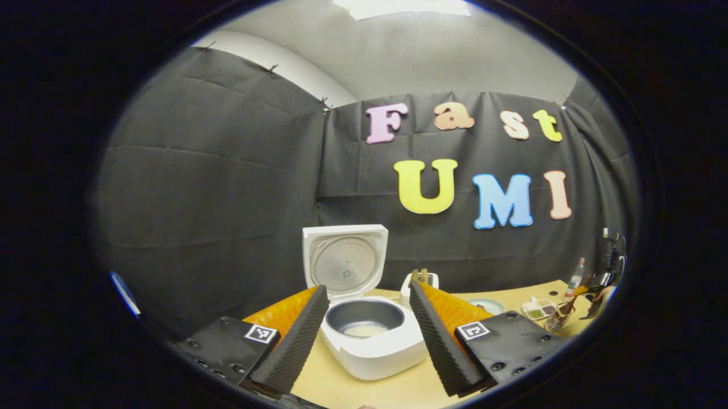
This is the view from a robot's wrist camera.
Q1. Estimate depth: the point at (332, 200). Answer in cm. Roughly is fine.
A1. 118 centimeters

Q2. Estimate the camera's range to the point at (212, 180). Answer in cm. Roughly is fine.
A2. 59 centimeters

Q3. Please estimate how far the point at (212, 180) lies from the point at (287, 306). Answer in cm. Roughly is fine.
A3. 82 centimeters

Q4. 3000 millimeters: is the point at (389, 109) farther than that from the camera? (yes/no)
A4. no

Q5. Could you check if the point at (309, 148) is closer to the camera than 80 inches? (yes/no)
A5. yes

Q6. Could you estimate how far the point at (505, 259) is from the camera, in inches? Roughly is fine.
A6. 29 inches

